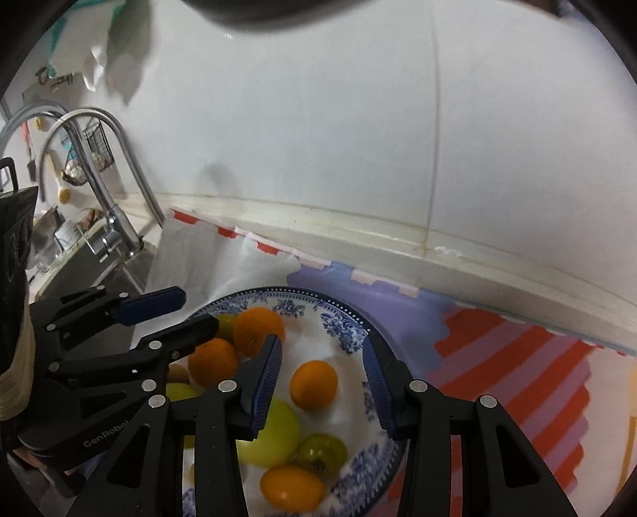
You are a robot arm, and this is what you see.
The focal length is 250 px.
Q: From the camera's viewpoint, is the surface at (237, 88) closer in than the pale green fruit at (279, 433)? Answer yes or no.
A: No.
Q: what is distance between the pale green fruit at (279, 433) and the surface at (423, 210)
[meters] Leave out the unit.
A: 0.180
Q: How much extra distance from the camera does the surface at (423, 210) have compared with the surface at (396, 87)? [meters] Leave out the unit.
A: 0.057
